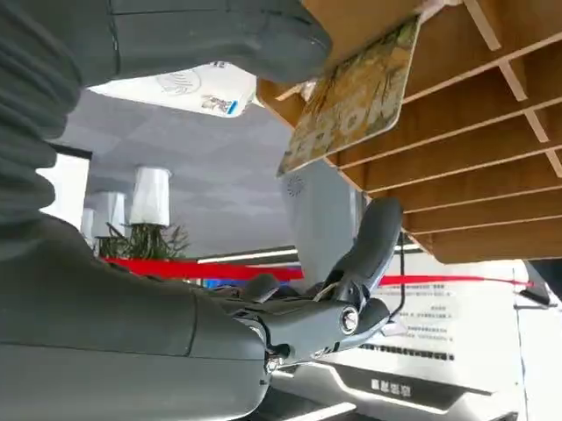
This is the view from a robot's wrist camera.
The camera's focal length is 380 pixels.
I'd like the distance from the camera to the card at x=350, y=98.
Answer: 13.1 centimeters.
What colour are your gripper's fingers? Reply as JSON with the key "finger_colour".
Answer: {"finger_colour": "grey"}
Camera-to-point x=454, y=319 range?
Answer: 500.8 centimeters.
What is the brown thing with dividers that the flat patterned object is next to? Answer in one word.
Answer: Box
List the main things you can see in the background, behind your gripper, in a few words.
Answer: red ribbon, white pots, green plants, wall with writing
